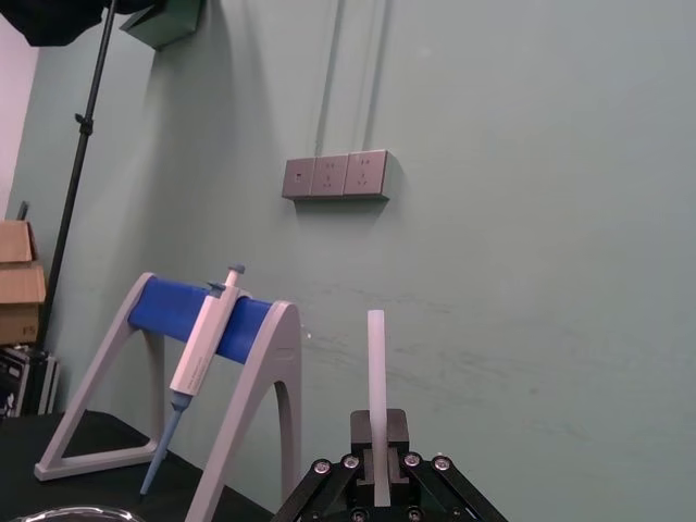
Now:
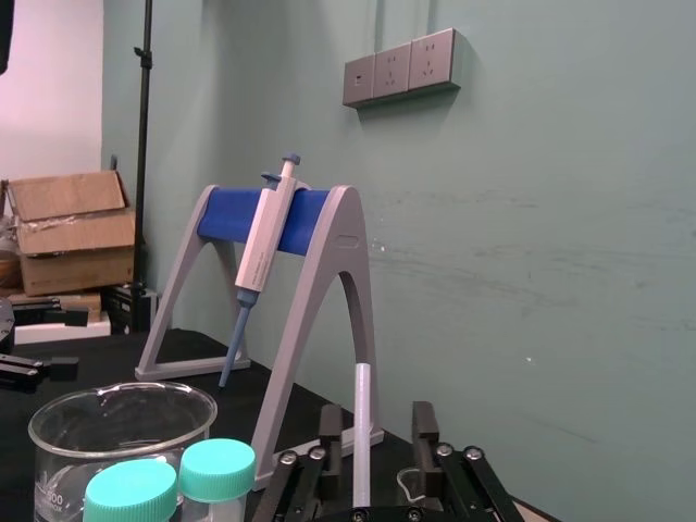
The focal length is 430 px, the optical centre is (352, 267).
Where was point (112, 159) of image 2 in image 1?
[22, 205]
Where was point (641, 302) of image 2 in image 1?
[533, 407]
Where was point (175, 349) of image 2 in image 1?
[84, 438]
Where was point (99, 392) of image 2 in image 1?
[25, 520]
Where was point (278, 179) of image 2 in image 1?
[223, 288]
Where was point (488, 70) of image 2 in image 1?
[414, 188]
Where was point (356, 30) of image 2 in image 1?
[299, 132]
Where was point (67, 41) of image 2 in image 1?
out of view
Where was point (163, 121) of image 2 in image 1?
[90, 177]
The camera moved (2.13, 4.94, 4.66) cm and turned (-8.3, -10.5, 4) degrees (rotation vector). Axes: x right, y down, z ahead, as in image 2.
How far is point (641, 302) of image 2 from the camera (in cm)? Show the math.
Match in image 1: (533, 407)
Lens distortion: small
With the camera's turn undone = (533, 407) rotated by (8.3, 10.5, -4) degrees = (634, 335)
Parallax in y = 335 - 302 = 33 px
Pixels from centre = 335 - 267 = 68 px
Depth = (focal length · move down - pixels from centre · move ahead) / parallax = (430 · 4.94 - 68 · 4.66) / 33 = (2124.2 - 316.88) / 33 = 1807.32 / 33 = 54.8 cm
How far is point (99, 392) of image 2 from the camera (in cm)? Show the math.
Match in image 1: (25, 520)
Lens distortion: small
With the camera's turn undone = (25, 520) rotated by (8.3, 10.5, -4) degrees = (165, 437)
Parallax in x = 165 - 99 = 66 px
Pixels from centre = 165 - 352 = -187 px
Depth = (focal length · move right - pixels from centre · move ahead) / parallax = (430 · 2.13 - (-187) · 4.66) / 66 = (915.9 - (-871.42)) / 66 = 1787.32 / 66 = 27.1 cm
